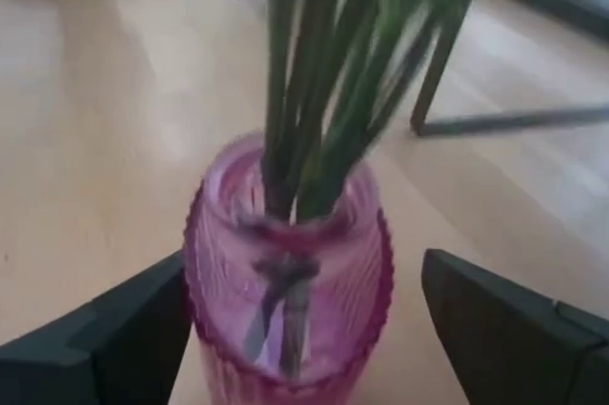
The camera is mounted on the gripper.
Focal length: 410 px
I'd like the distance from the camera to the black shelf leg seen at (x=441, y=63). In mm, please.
200 millimeters
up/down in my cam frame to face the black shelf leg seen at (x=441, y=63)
up
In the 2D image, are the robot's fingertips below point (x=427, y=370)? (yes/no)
no
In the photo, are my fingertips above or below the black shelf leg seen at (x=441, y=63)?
below
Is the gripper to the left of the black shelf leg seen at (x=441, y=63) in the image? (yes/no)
yes
